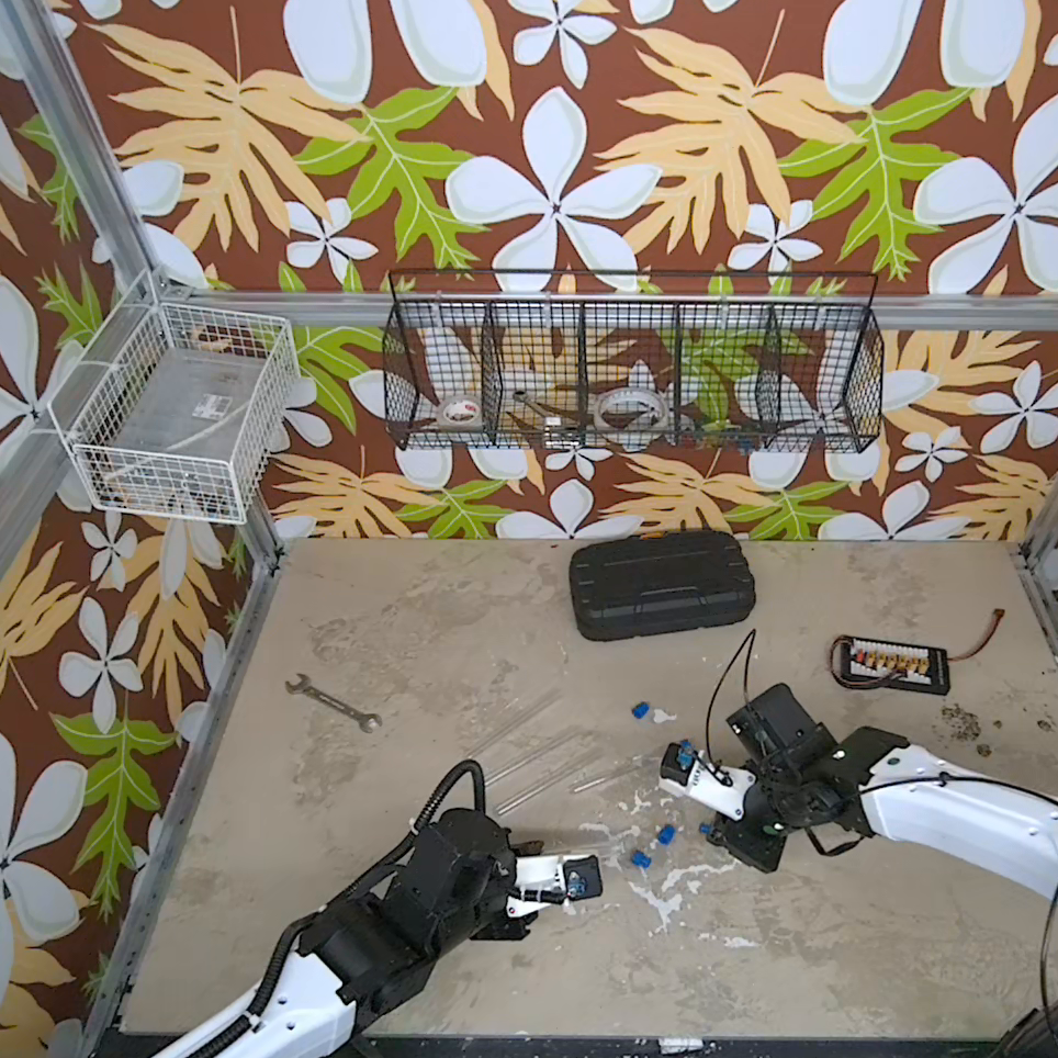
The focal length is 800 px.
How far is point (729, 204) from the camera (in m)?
0.874
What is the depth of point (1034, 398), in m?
1.072
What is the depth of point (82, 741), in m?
0.830
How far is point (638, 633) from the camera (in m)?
1.121
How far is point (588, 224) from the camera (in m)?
0.886
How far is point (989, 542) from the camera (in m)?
1.265
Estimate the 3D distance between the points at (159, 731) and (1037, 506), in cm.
125.8
